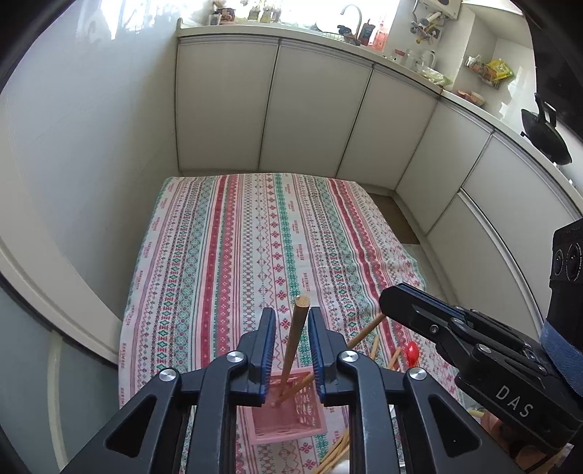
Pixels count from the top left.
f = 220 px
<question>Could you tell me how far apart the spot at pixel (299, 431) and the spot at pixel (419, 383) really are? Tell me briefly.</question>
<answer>186 mm</answer>
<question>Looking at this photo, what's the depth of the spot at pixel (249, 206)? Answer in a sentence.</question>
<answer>The spot at pixel (249, 206) sits about 505 mm away.</answer>
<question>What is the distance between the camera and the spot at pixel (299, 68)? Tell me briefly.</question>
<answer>Maybe 655 mm.</answer>
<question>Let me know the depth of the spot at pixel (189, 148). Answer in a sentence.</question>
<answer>I'd estimate 871 mm.</answer>
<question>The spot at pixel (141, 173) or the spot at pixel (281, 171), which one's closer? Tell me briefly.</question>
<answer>the spot at pixel (141, 173)</answer>
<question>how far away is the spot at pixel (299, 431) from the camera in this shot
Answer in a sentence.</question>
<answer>The camera is 180 mm from the spot at pixel (299, 431).</answer>
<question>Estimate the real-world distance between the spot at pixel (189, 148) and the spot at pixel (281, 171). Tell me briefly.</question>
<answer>Just about 465 mm.</answer>
